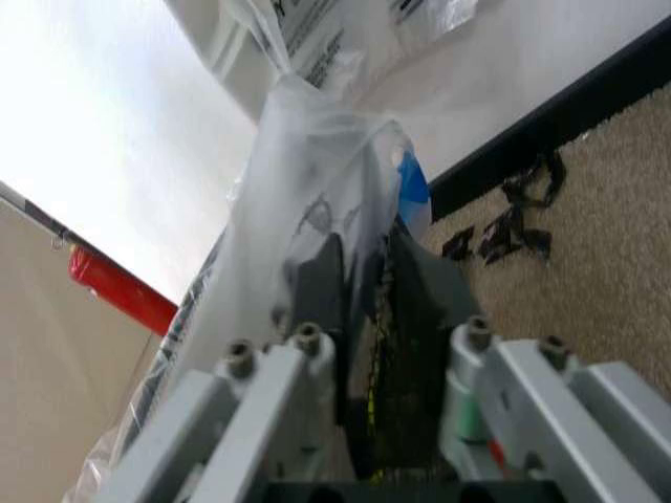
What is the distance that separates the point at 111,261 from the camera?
0.855 meters

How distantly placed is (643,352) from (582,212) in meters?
0.120

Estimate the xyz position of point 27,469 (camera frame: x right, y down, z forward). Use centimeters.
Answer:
(-139.1, 73.8, 154.2)

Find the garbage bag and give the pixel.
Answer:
(315, 199)

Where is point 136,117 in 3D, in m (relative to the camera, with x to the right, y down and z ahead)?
(-0.305, -0.160, 0.526)

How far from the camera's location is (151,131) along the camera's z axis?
21.10 inches

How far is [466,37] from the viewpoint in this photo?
0.346 meters

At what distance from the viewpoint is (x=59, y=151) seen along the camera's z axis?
2.035 ft

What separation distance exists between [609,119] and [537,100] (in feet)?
0.233

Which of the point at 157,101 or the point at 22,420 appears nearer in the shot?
the point at 157,101

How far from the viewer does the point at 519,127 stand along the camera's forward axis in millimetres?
384

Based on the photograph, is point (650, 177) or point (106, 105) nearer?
point (650, 177)

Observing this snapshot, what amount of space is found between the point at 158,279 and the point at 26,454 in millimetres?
1371

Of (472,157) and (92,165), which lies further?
(92,165)

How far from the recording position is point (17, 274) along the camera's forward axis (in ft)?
5.405

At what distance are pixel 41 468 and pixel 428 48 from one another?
210.7 centimetres

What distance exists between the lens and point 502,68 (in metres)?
0.355

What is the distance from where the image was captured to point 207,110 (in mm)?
487
